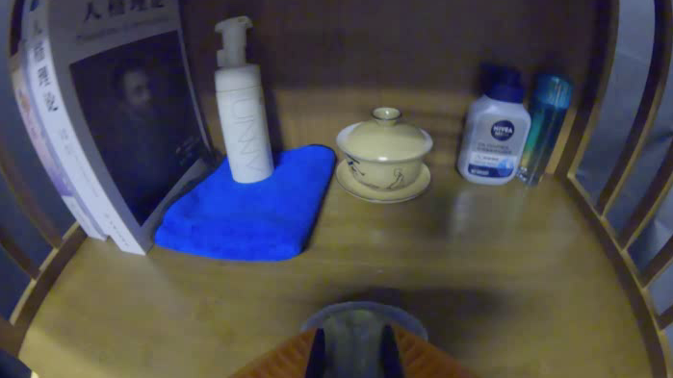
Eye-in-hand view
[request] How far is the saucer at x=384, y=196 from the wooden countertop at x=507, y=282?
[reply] 13.0 cm
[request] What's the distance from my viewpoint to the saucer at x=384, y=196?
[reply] 26.3 cm
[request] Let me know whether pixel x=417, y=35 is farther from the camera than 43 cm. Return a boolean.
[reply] false
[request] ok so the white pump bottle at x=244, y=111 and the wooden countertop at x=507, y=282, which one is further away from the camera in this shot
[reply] the white pump bottle
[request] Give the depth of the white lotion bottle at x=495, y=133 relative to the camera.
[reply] 25.1 cm
